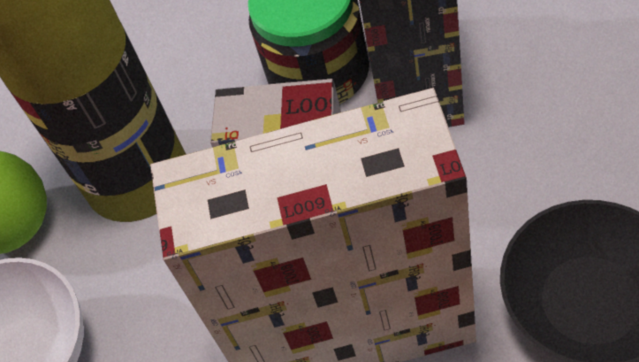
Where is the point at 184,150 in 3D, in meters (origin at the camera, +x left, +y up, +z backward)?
(0.110, 0.025, -0.766)

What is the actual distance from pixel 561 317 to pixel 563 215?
70 mm

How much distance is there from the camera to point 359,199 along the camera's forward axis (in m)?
0.474

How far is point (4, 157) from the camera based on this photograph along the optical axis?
71.7 centimetres

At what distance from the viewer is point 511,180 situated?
70.9 centimetres

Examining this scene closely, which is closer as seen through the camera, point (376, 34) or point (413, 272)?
point (413, 272)

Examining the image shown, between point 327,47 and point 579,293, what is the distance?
0.842 feet

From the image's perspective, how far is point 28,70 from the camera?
1.931 ft

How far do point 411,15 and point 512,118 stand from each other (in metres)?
0.153

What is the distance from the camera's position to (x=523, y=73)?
0.761 m

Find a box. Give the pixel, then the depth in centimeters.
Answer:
[325, 242], 49.4 centimeters

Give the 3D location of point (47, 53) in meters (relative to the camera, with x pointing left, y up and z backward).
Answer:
(0.167, 0.078, -0.579)

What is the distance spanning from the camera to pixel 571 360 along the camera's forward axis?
592mm

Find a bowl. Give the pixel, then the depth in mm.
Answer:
[596, 283], 649 mm

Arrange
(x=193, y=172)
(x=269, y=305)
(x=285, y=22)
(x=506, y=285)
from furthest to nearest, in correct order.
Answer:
(x=285, y=22) > (x=506, y=285) > (x=269, y=305) > (x=193, y=172)

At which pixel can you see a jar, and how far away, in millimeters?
(308, 26), 699 millimeters

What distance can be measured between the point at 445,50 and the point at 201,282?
0.880 ft

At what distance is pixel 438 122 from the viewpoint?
0.491 m

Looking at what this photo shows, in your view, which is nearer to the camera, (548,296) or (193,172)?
(193,172)

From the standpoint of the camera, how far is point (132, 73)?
0.646 meters
